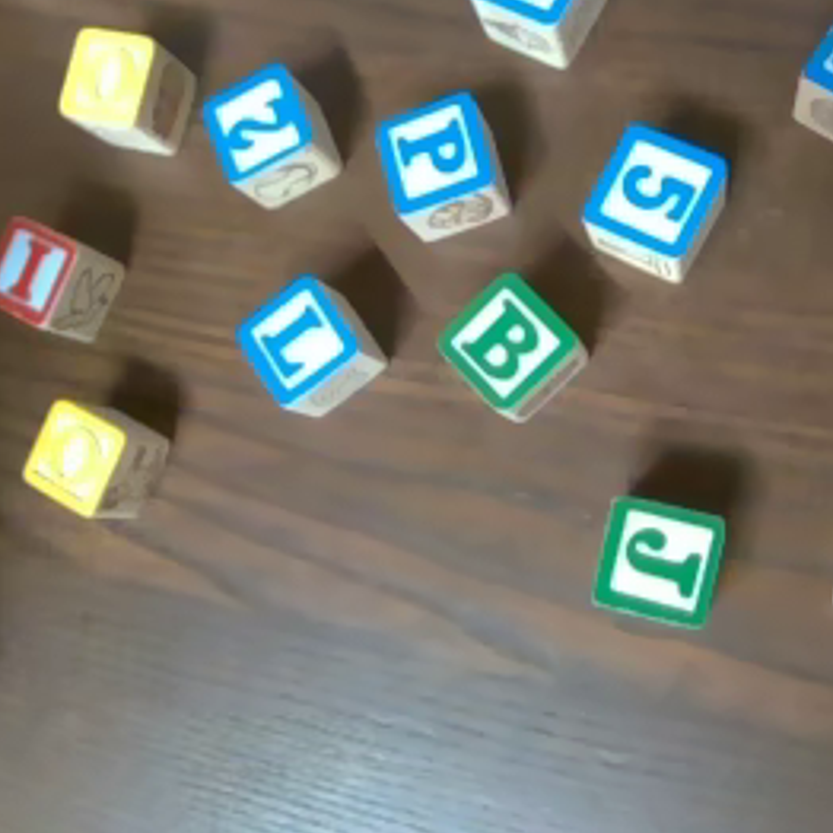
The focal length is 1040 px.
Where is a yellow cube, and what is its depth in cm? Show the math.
Pixel: (96, 456)
Opposite edges: (40, 434), (150, 489)
Span in the image = √((150 - 40)² + (489 - 434)²) = 123 px
Actual span ≈ 4.0 cm
Distance = focal length · actual span / span in the image = 1040 · 4.0 / 123 = 33.8 cm
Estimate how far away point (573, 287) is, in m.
0.32
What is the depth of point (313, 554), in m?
0.34
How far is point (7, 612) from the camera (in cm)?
37.1
